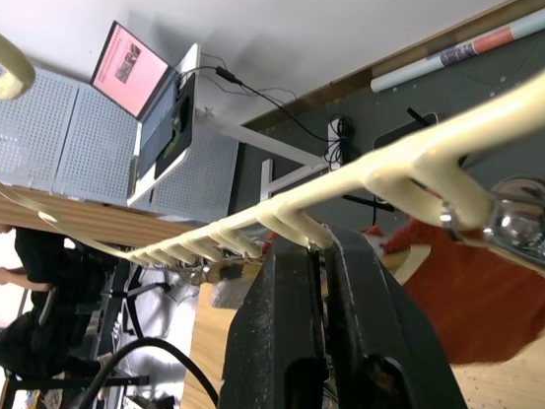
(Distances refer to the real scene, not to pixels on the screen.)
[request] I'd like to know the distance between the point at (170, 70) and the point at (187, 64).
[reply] 7.6 cm
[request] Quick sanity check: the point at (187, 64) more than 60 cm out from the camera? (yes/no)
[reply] Yes
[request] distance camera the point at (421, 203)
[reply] 6.9 cm
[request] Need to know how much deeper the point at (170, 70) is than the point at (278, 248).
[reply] 109.4 cm
